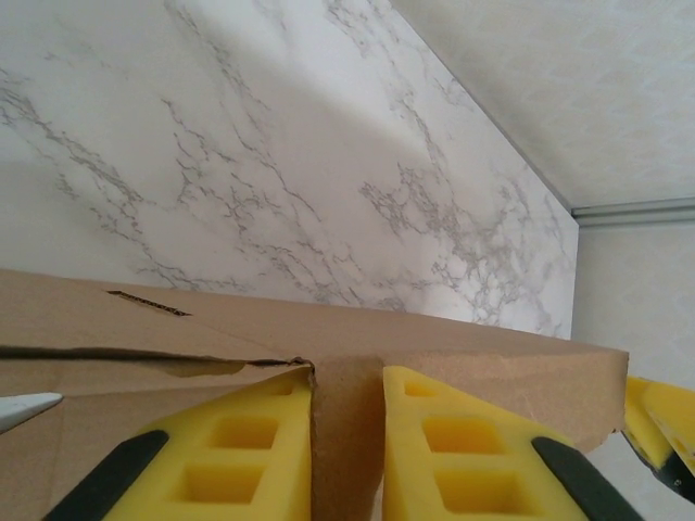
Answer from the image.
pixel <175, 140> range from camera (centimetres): 22.2
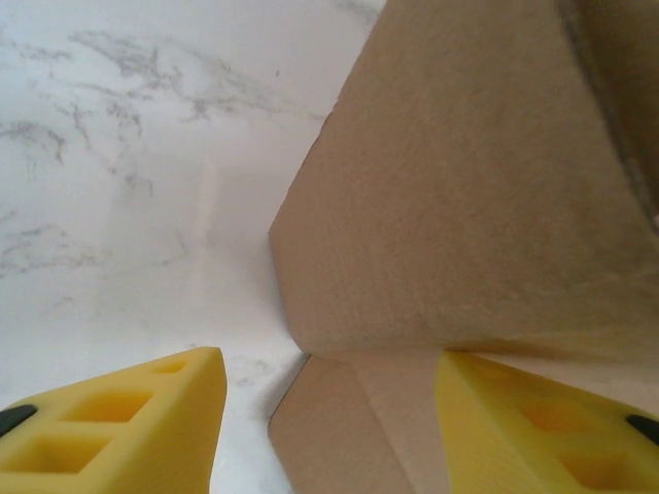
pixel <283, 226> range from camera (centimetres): 17.1
